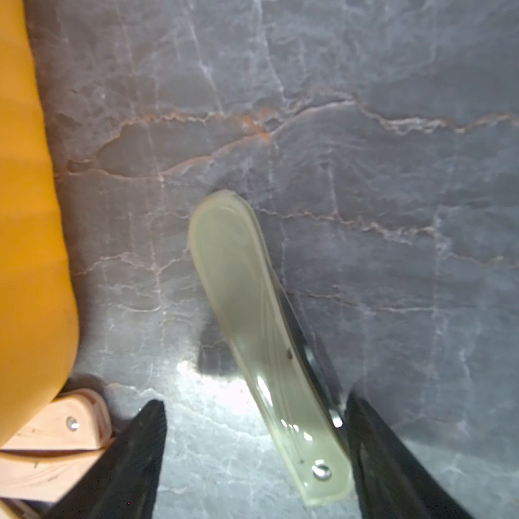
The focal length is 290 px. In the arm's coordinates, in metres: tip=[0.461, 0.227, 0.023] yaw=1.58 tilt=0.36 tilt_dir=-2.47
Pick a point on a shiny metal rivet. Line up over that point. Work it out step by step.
Shiny metal rivet: pixel (321, 469)
Where the gripper would land: (255, 413)
Error right in the picture ≈ 0.022 m
Error up in the picture ≈ -0.015 m
Picture right, in the arm's axes = (cos(yaw), sin(yaw)) = (cos(1.58), sin(1.58)) = (-0.009, 1.000)
Picture up, in the arm's axes = (-sin(yaw), cos(yaw)) = (-1.000, -0.009)
Move = error right × picture right + error up × picture up = 0.022 × (-0.009, 1.000) + (-0.015) × (-1.000, -0.009) = (0.015, 0.022) m
New position = tip + move = (0.461, 0.227) + (0.015, 0.022) = (0.476, 0.249) m
Length of the move = √(0.015² + 0.022²) = 0.027 m
Lined up already (within 0.02 m)? 0.027 ≥ 0.02, so no
